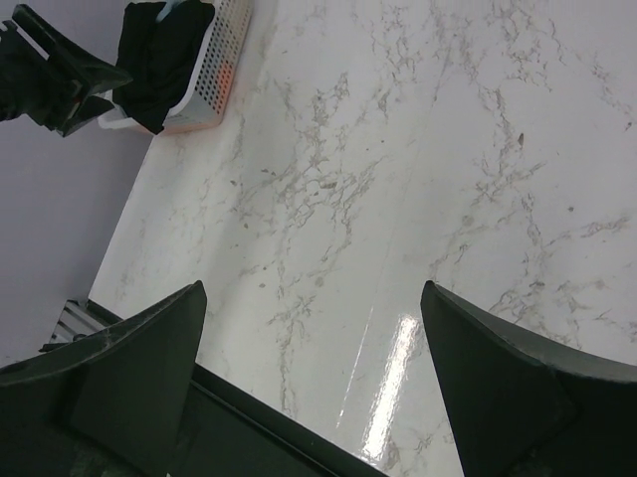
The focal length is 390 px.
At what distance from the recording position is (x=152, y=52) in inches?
26.25

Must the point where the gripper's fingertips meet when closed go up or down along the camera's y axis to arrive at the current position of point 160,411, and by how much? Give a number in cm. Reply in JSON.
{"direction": "down", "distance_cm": 2.8}

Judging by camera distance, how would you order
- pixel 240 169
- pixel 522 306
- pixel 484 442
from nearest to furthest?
pixel 484 442 < pixel 522 306 < pixel 240 169

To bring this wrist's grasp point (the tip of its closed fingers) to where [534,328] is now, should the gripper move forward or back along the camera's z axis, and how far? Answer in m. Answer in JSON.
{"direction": "forward", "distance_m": 0.217}

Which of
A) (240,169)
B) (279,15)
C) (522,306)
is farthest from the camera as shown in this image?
(279,15)

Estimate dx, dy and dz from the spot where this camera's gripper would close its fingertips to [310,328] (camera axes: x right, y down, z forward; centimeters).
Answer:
(-0.6, 9.1, 34.1)

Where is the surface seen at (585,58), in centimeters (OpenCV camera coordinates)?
(28.9, -19.5, 41.3)

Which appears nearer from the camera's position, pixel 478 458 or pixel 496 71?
pixel 478 458

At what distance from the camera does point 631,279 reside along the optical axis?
33.9cm

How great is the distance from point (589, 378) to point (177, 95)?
663 millimetres

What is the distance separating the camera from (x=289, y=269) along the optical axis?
53.3 cm

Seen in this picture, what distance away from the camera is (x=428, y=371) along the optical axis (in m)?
0.404

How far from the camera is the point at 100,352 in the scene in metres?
0.085

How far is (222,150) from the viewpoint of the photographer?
0.683m

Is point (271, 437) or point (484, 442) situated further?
point (271, 437)

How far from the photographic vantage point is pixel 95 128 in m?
0.776

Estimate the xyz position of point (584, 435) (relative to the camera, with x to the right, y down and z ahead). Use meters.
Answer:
(0.042, 0.031, 0.061)

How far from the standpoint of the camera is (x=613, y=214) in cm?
36.0

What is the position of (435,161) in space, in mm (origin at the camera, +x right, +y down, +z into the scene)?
(143, -94, 468)

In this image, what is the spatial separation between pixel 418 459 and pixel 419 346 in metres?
0.110

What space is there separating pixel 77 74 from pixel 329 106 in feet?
1.069

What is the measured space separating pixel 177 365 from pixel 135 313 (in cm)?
62.5

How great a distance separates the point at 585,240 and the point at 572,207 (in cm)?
3.6

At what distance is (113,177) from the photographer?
2.705 feet

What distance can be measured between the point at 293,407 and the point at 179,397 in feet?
1.251

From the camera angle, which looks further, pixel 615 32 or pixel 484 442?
pixel 615 32

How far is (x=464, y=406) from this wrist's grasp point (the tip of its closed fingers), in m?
0.065
